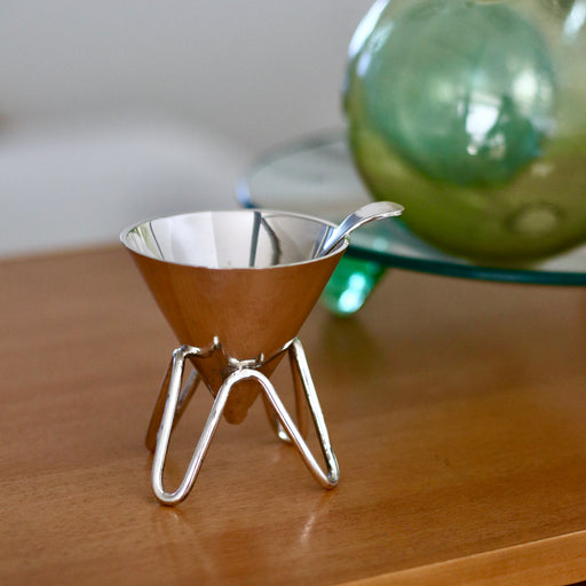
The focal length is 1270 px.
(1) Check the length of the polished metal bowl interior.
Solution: 64 mm
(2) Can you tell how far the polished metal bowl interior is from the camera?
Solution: 362 mm
